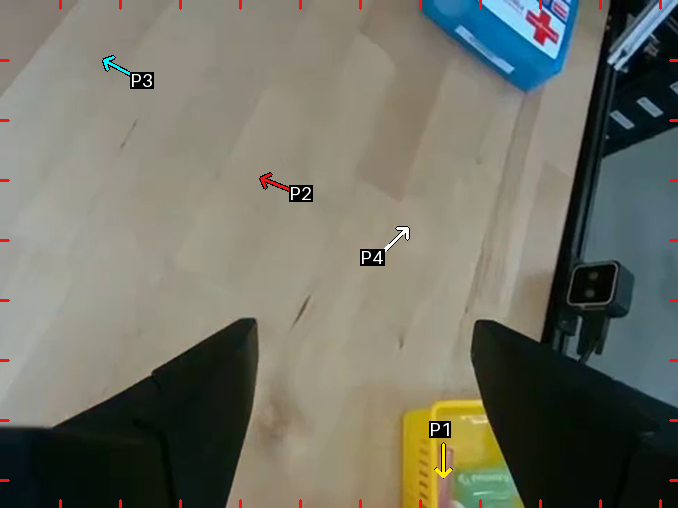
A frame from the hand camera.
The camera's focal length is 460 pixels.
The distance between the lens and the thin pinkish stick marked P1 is 376 millimetres.
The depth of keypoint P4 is 427 millimetres.
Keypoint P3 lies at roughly 322 millimetres from the camera.
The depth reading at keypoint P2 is 365 millimetres.
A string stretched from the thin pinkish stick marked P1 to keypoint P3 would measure 411 millimetres.
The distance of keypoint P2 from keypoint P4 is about 143 millimetres.
